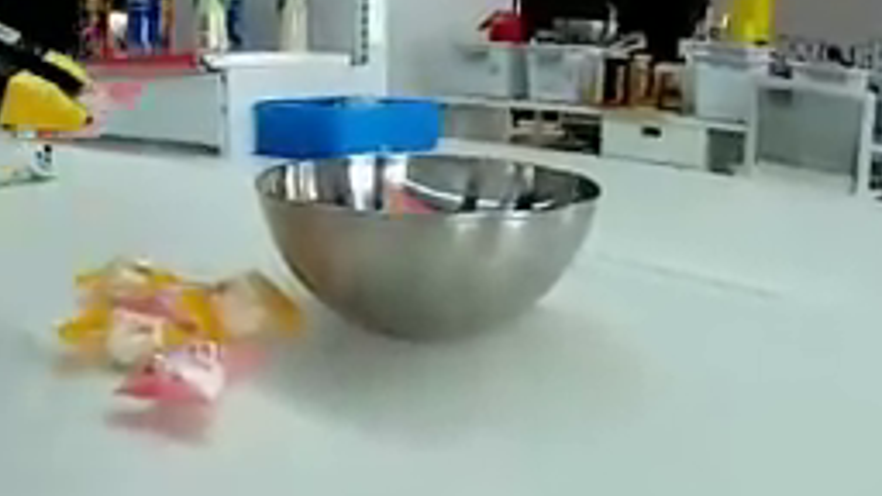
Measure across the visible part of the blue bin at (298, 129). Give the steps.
Actual size ≈ 30.9 cm
Opposite edges: (255, 132), (438, 122)
Size in pixels = √((438 - 255)² + (132 - 122)²) = 183 px
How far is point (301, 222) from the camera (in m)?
0.360
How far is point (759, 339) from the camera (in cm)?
41.4
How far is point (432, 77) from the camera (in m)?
3.213
